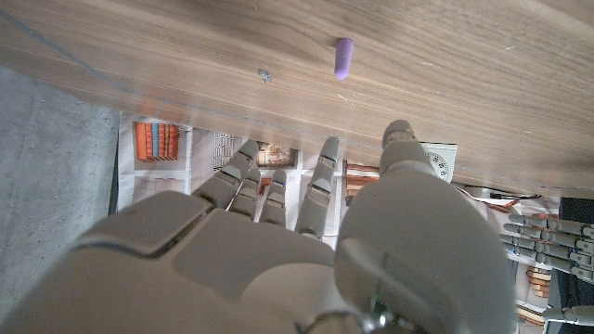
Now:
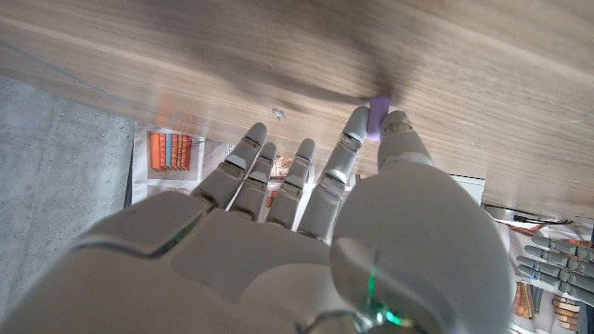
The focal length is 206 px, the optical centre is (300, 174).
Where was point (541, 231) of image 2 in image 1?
[515, 208]
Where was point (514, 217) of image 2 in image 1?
[490, 195]
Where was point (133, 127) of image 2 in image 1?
[117, 118]
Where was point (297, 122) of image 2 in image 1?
[282, 87]
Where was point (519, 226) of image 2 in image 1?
[495, 204]
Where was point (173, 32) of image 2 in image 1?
out of view
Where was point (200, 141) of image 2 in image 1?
[188, 131]
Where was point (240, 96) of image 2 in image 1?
[228, 54]
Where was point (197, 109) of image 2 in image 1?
[185, 82]
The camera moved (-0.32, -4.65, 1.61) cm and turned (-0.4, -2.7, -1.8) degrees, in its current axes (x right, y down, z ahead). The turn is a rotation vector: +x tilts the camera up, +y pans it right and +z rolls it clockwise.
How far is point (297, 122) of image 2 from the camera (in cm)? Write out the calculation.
Match in image 1: (282, 87)
Lens distortion: small, but non-square pixels can throw off triangulation
Estimated depth ≈ 23.7 cm
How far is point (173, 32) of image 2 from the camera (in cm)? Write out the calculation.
Match in image 1: out of view, so can't triangulate
Estimated depth ≈ 11.9 cm
